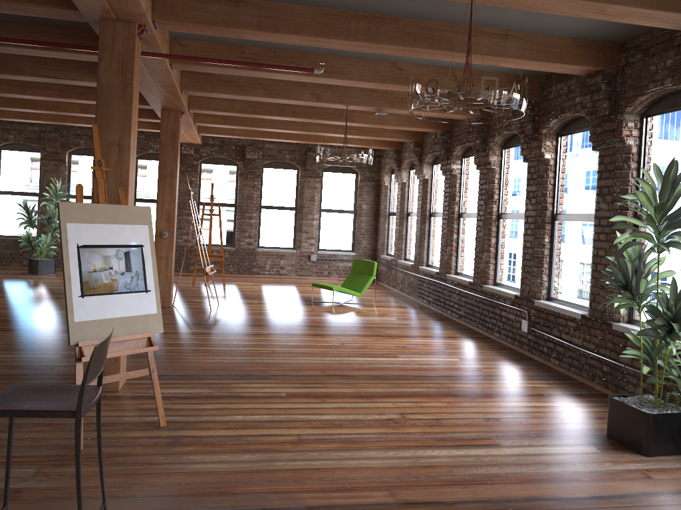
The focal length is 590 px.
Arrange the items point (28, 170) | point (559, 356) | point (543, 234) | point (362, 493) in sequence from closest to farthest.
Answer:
point (362, 493), point (559, 356), point (543, 234), point (28, 170)

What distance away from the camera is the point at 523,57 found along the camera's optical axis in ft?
18.1

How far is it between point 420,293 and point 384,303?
2.68 ft

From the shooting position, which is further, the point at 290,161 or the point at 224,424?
the point at 290,161

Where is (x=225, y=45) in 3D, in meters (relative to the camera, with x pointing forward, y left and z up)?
(6.44, 1.26, 2.00)

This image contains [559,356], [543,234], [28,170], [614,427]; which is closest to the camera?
[614,427]

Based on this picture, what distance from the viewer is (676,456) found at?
4.16m

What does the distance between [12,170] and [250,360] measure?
10.1 metres

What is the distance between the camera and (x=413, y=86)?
389cm

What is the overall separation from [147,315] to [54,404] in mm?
1795

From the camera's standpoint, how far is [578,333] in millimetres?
6186

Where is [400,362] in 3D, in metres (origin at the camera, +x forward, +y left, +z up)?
(6.48, -0.66, -1.48)

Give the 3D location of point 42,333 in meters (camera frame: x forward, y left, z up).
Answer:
(6.97, 3.52, -1.25)

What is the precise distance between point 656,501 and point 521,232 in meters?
4.73

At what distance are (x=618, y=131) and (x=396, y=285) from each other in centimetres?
775

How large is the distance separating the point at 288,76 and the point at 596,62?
321 cm

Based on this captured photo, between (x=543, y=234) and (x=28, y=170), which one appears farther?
(x=28, y=170)

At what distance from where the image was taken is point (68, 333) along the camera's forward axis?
3.80 metres

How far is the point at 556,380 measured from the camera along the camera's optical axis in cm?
607

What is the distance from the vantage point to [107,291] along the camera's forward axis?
13.3 feet

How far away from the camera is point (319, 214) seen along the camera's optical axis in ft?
48.2

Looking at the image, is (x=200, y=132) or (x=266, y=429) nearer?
(x=266, y=429)

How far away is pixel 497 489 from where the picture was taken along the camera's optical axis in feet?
11.4
